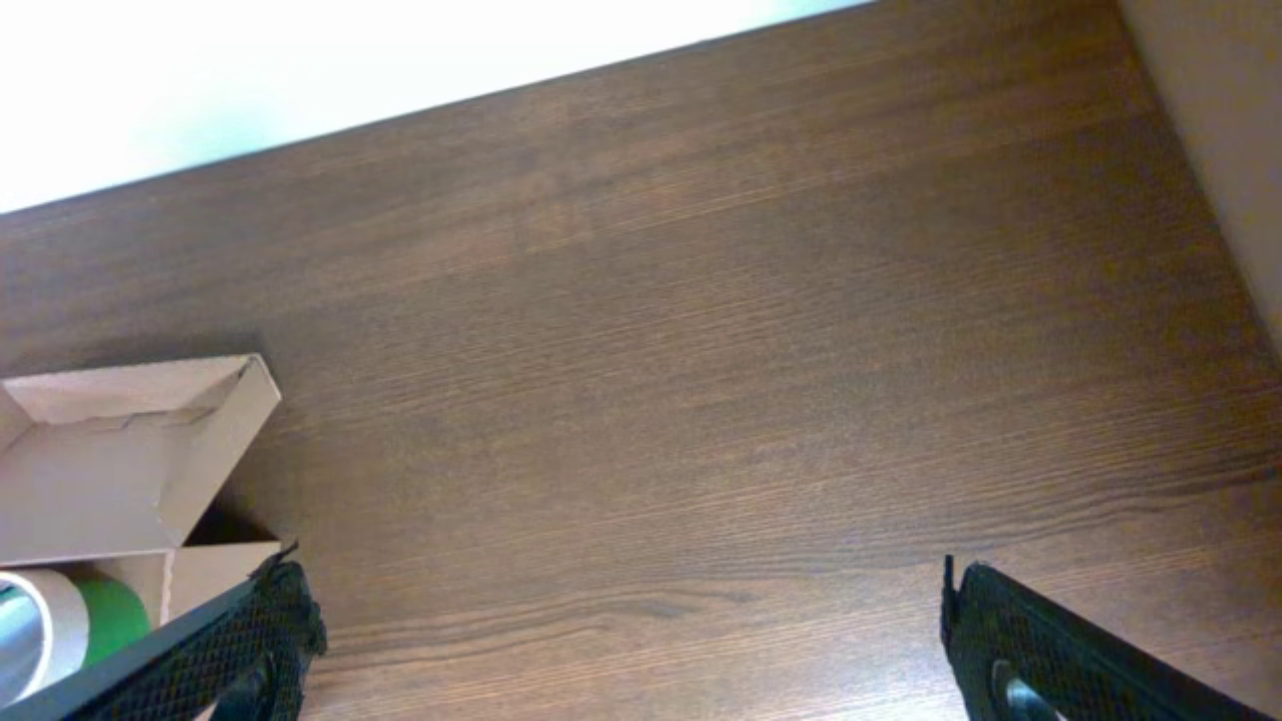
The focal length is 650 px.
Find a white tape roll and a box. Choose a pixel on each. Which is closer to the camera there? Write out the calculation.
White tape roll: at (43, 603), depth ≈ 39.0 cm
Box: at (127, 437), depth ≈ 46.1 cm
Depths: 39.0 < 46.1
Closer: white tape roll
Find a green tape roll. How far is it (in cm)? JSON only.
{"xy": [117, 613], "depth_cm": 43.4}
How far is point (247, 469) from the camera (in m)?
0.48
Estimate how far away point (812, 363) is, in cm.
45.8
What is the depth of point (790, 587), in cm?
42.6
